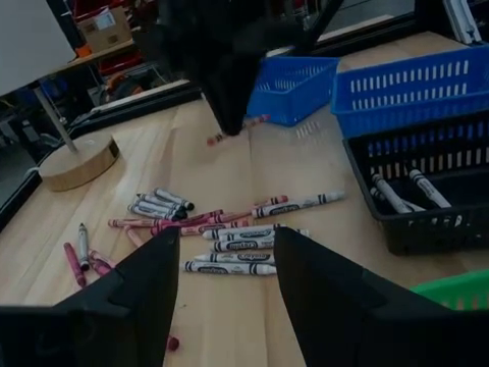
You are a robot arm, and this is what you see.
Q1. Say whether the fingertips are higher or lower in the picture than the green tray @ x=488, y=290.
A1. higher

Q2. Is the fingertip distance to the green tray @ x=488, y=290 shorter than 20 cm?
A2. yep

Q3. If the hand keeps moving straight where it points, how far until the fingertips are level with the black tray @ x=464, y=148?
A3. approximately 17.9 cm

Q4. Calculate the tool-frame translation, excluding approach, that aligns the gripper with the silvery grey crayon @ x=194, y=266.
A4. 1.6 cm left, 11.6 cm down

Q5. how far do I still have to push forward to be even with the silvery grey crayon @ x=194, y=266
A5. approximately 16.1 cm

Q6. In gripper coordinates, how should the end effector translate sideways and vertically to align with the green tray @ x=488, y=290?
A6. 13.2 cm right, 4.8 cm down

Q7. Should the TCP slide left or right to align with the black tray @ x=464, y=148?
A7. right

